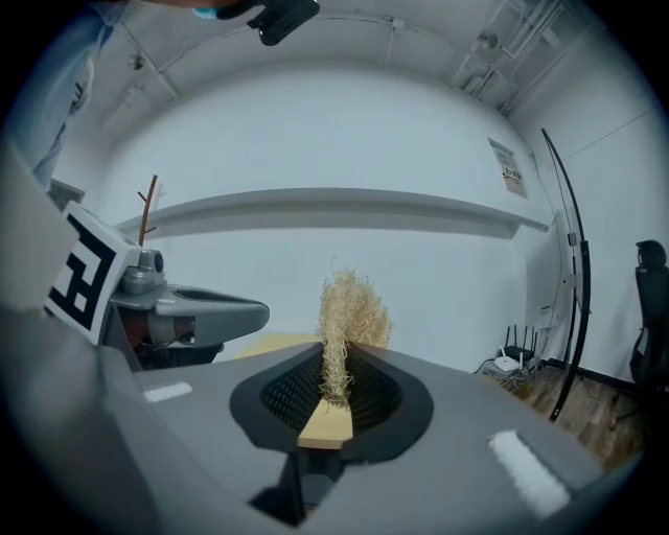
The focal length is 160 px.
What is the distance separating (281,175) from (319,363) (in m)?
0.869

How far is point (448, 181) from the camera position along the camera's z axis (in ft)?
2.441

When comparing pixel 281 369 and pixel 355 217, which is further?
pixel 355 217

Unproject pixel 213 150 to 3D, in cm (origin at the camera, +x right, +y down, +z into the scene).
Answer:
(-79.0, -74.8, 72.7)

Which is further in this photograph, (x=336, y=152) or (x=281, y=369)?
(x=336, y=152)

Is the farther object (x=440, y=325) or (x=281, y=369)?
(x=440, y=325)

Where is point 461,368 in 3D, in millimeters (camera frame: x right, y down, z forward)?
(855, 696, 802)

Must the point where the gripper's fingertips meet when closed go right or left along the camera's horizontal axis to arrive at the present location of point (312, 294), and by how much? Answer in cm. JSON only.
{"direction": "left", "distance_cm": 12.5}

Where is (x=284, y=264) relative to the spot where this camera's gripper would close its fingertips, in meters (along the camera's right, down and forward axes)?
(-0.279, -0.064, 0.745)

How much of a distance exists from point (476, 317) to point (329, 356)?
123.4 centimetres

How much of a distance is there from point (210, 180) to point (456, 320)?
1.722m

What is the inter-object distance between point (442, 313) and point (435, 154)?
0.986 metres

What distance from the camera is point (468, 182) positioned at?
2.457 feet

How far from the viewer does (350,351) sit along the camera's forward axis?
9.3 cm

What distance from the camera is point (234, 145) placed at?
731 millimetres

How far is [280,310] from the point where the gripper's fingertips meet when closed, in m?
0.807

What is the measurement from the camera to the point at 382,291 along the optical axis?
2.768ft

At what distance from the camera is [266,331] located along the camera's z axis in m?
0.818

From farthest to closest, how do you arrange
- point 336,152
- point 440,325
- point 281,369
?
point 440,325
point 336,152
point 281,369

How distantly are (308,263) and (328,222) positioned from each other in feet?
0.855

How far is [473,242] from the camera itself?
879 millimetres

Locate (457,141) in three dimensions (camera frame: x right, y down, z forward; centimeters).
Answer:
(85.7, -89.1, 77.8)

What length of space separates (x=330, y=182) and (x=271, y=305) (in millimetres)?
725

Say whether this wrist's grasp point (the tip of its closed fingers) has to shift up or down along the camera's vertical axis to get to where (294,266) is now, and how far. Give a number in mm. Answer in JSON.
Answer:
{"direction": "up", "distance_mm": 52}

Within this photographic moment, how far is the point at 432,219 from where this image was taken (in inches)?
34.82

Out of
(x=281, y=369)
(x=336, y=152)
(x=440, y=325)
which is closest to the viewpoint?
(x=281, y=369)

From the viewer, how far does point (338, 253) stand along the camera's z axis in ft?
2.818
